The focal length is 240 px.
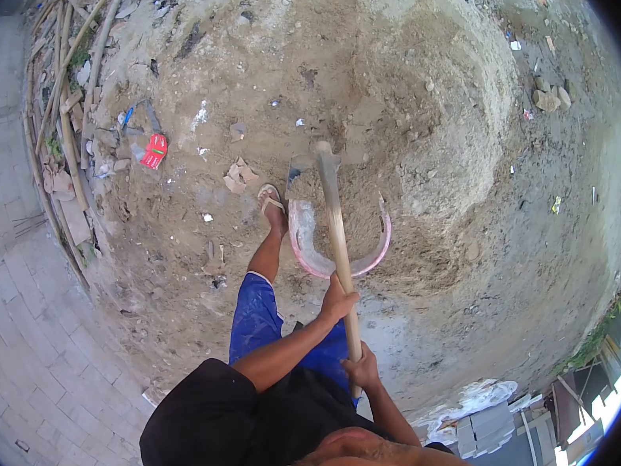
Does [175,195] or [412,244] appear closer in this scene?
[175,195]

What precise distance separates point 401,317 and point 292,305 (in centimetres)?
71.2

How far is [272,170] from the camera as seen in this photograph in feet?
3.238

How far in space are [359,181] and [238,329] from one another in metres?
0.702

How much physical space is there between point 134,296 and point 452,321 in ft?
7.196

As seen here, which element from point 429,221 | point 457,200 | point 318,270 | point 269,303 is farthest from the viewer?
point 318,270

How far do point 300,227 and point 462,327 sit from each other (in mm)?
1409

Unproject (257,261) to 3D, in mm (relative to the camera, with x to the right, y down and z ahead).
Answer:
(-192, 103, 865)

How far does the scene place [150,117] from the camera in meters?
0.822

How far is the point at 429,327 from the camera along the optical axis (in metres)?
1.426

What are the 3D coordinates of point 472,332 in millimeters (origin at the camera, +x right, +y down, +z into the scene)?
(1267, 764, 1458)

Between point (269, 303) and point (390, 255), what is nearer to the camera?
point (269, 303)

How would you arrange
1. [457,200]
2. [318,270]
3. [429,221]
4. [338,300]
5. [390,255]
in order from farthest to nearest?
[390,255], [318,270], [429,221], [457,200], [338,300]

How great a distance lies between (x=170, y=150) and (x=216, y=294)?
0.864 metres

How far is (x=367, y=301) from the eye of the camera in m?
1.391

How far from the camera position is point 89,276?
1.208m

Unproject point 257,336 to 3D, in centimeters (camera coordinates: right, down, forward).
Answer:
(-14.3, 28.9, 62.2)

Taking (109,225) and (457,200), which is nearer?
(457,200)

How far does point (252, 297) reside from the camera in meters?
0.679

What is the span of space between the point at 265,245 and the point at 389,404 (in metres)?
0.707

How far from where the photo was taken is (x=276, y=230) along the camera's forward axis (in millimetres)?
1039

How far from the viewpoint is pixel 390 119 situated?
788mm

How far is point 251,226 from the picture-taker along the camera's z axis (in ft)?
3.789
